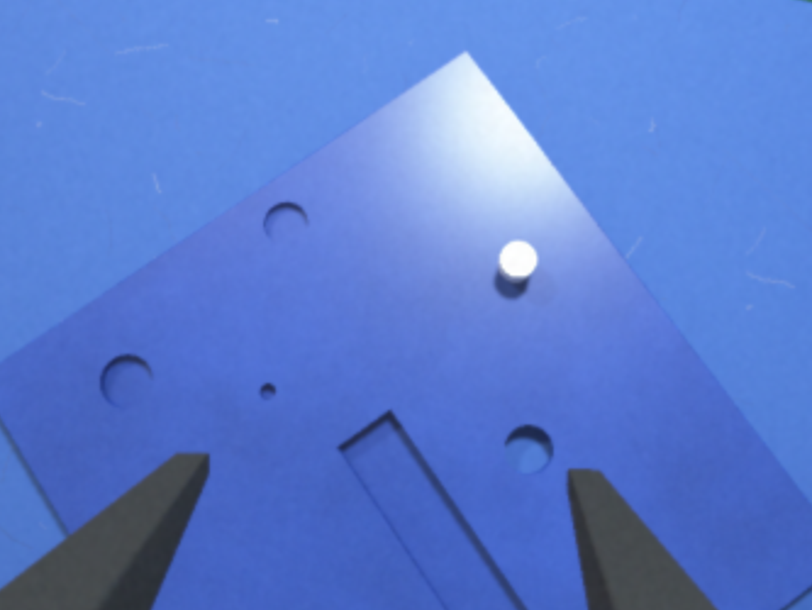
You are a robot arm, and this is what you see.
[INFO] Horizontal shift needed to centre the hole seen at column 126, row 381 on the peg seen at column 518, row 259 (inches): 5
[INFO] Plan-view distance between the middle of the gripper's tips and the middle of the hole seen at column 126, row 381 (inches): 4
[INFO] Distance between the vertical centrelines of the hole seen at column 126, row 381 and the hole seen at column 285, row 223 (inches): 3
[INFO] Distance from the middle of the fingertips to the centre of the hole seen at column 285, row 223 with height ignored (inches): 3
